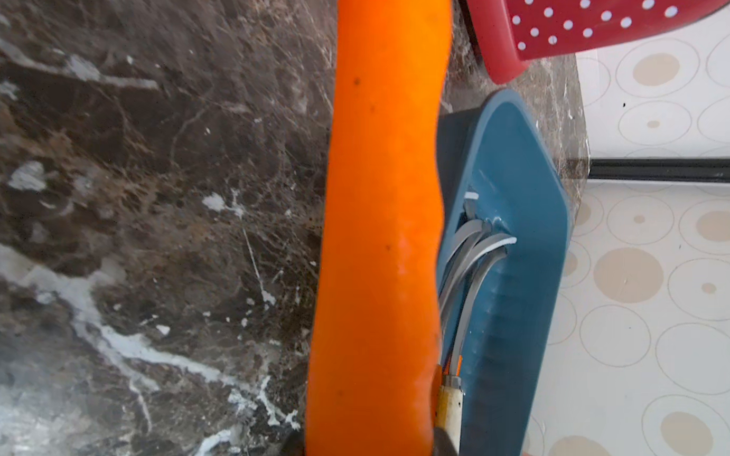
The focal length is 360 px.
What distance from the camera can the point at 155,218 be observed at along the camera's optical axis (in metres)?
0.15

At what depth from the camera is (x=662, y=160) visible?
0.69m

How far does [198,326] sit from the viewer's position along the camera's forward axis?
168 mm

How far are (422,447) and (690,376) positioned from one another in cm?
70.4

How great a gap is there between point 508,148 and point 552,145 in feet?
0.98

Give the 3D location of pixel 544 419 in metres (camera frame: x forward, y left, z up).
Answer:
(0.610, -0.319, -0.318)

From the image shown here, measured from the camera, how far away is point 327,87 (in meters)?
0.21

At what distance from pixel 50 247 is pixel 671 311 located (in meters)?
0.80

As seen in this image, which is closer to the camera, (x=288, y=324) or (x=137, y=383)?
(x=137, y=383)

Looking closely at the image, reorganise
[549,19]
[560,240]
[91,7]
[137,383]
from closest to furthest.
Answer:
[91,7] → [137,383] → [549,19] → [560,240]

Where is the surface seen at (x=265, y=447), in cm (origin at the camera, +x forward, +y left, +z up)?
(20.3, 5.8, -12.1)

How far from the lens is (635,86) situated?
0.61 m

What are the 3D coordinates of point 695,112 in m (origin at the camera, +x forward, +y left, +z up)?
(0.594, -0.551, 0.179)

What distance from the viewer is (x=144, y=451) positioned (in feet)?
0.51

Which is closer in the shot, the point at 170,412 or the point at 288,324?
the point at 170,412

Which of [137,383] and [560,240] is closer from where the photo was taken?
[137,383]

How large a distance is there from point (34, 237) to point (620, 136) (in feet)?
2.79

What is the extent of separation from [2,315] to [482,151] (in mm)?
291

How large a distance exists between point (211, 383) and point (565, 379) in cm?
65.3

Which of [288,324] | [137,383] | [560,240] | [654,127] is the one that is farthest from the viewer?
[654,127]

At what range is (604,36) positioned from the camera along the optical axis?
0.26m

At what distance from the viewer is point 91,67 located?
13.2 cm

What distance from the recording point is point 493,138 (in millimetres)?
269
